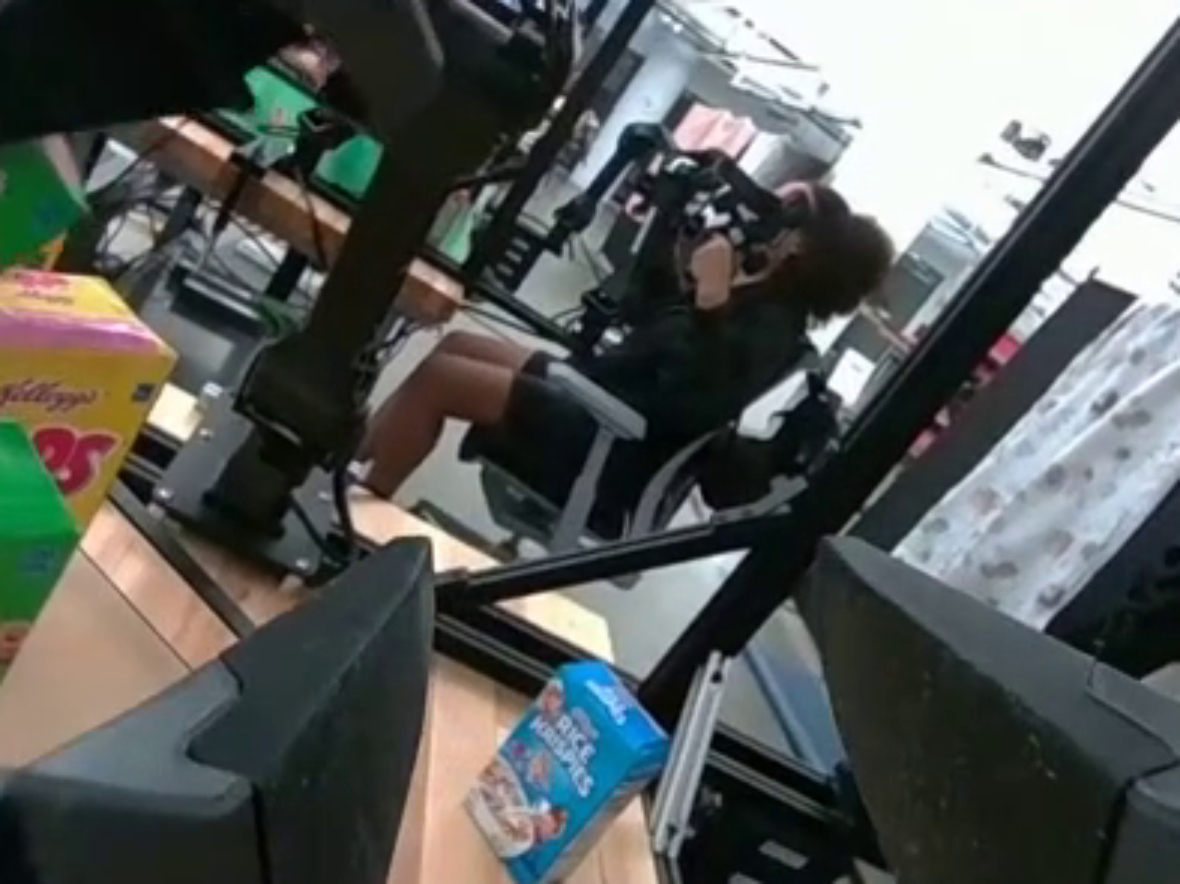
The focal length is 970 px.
> check: width of the blue cereal box at x=585, y=750 < 0.13 m? Write 1 for yes and 0 for no.
1
> Please determine how far apart the blue cereal box at x=585, y=750 and the yellow box at x=40, y=358 are. (in m)
roughly 0.415 m
> The yellow box at x=40, y=358 or the blue cereal box at x=585, y=750: which one is farther away from the camera?
the blue cereal box
